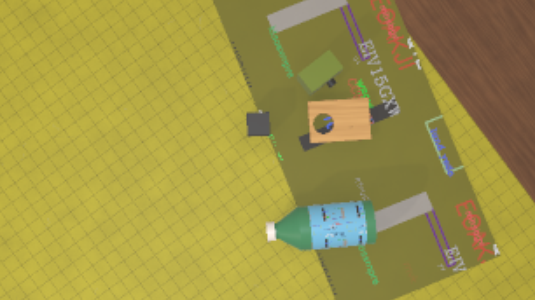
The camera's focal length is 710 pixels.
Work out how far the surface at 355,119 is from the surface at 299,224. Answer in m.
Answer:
0.201
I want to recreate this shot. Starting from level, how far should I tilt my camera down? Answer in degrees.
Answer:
88
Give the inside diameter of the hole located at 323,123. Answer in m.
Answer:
0.034
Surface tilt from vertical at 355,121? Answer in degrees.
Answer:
89
